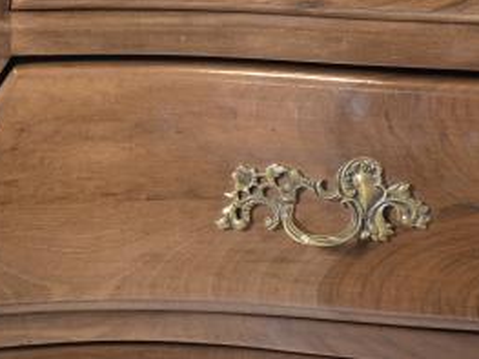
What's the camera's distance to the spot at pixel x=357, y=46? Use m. 1.55 m
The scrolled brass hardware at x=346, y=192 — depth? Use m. 1.55 m
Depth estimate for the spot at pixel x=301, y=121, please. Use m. 1.55 m
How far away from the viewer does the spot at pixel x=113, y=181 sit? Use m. 1.59 m
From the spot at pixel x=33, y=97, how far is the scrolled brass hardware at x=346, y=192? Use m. 0.24 m
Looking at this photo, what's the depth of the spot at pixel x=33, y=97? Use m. 1.59 m
